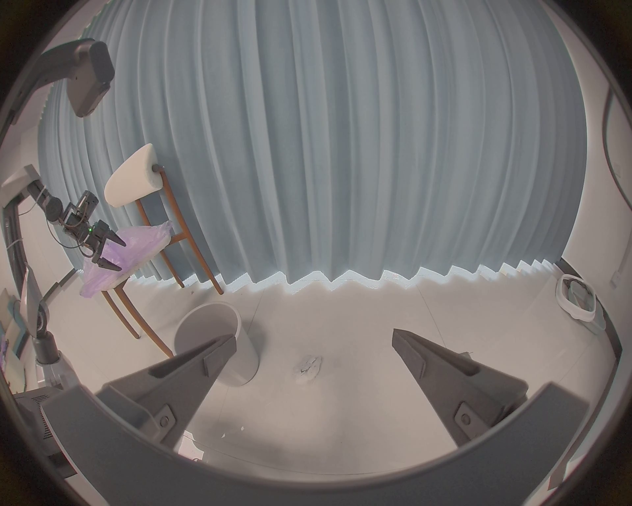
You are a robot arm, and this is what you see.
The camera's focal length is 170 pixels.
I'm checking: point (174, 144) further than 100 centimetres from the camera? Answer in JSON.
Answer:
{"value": false}
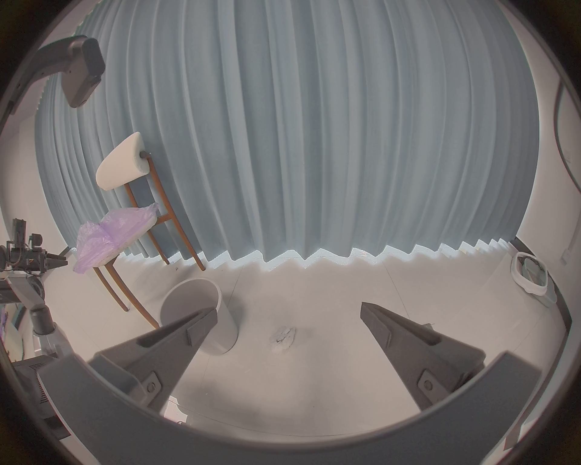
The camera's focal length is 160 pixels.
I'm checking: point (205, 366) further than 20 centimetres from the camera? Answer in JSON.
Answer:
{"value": true}
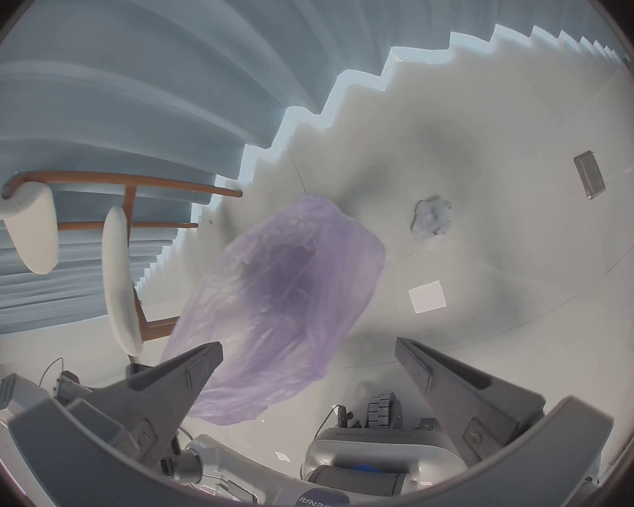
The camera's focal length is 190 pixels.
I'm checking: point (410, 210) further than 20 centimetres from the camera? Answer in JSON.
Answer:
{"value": true}
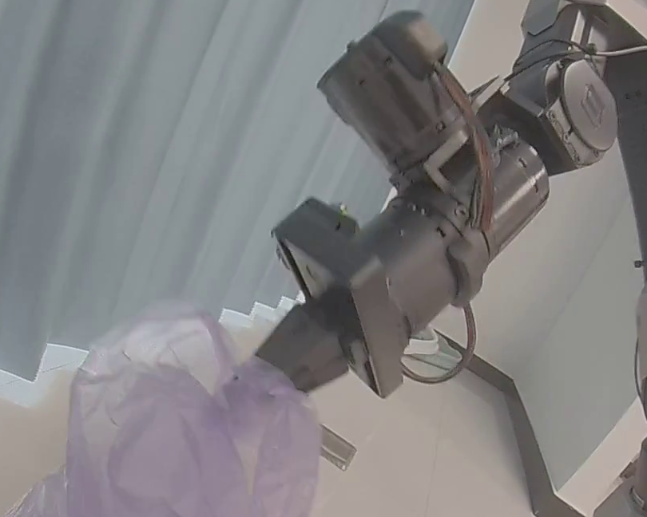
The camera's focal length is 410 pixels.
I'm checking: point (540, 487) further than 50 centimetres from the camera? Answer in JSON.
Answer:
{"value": true}
